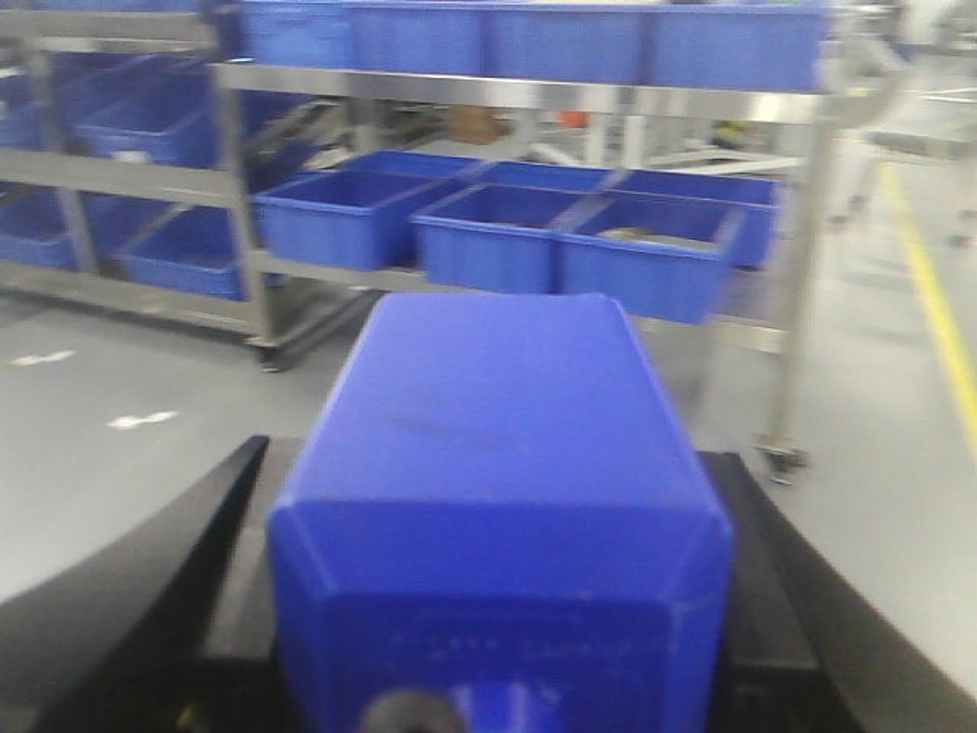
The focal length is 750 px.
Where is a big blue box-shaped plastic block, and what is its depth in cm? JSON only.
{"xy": [496, 535], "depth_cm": 7.3}
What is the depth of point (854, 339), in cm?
246.7
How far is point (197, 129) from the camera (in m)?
2.178
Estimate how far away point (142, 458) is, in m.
1.977
